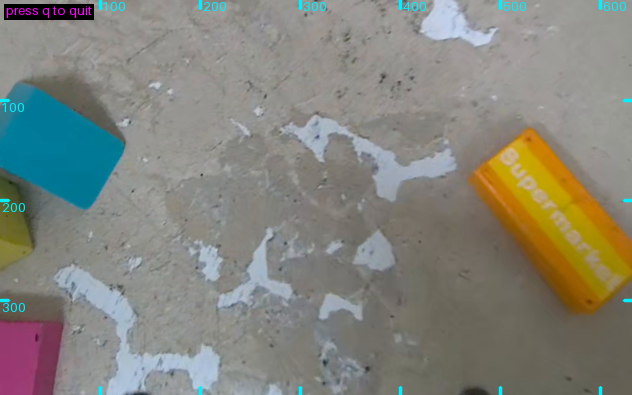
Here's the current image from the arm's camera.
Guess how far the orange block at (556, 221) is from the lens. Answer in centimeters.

20.2 cm

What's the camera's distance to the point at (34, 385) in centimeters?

19.6 cm

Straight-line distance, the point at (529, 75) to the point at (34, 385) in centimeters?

21.4 cm

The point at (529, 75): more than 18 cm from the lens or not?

yes

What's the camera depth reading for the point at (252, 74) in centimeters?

23.0 cm

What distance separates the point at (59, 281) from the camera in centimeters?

21.7 cm

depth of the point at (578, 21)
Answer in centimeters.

23.1 cm

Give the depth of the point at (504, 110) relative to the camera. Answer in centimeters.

22.5 cm

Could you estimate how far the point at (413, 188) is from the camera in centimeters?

22.0 cm

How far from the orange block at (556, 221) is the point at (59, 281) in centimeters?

18.5 cm

